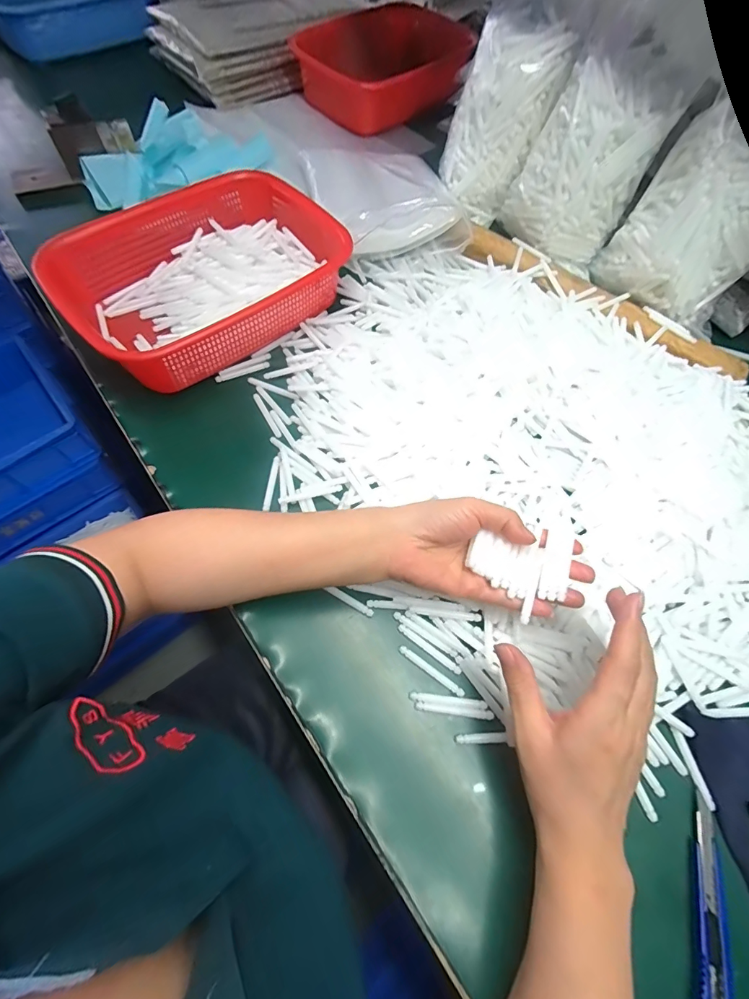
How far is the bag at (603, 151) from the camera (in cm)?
48.0
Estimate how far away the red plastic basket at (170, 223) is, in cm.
46.5
